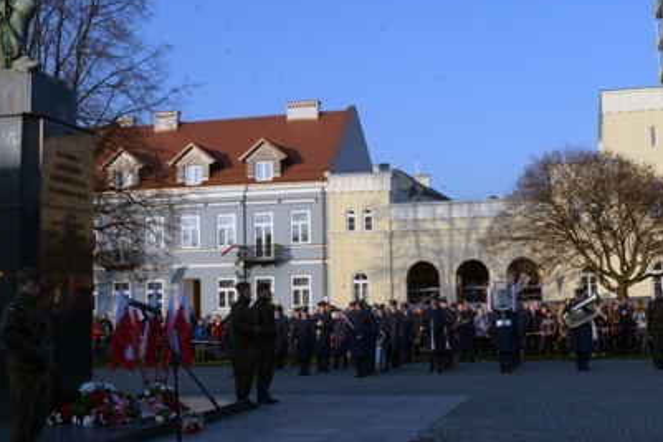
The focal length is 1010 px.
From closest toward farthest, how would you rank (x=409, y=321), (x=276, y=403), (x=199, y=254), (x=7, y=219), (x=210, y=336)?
1. (x=7, y=219)
2. (x=276, y=403)
3. (x=409, y=321)
4. (x=210, y=336)
5. (x=199, y=254)

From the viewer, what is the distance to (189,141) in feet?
205

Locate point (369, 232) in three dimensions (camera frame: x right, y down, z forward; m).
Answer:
(2.04, 0.62, 54.20)

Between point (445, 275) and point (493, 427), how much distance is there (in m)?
41.0

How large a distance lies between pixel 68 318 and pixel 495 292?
56.4 ft

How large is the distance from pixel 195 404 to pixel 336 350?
42.3ft

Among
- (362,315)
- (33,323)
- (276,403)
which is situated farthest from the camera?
(362,315)

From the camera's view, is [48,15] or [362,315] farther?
[48,15]

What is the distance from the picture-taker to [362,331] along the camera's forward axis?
23642 millimetres

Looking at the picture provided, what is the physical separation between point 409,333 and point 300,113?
3573 cm

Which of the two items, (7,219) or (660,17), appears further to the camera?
(660,17)

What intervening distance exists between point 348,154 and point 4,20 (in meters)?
48.1

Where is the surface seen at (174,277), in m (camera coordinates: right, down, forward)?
(-4.74, 1.70, 31.03)

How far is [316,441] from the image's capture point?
11.9 meters

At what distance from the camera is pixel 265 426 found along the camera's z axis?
1332 centimetres

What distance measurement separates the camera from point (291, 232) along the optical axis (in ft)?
183

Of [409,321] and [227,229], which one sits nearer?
[409,321]

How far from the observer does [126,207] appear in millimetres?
31658

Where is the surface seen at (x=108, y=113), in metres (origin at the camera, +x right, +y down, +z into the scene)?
(-6.77, -3.27, 31.12)

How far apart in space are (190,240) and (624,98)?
25801mm

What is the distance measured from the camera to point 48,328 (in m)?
9.96

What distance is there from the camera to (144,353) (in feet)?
63.4

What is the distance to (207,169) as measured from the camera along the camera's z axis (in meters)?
58.5
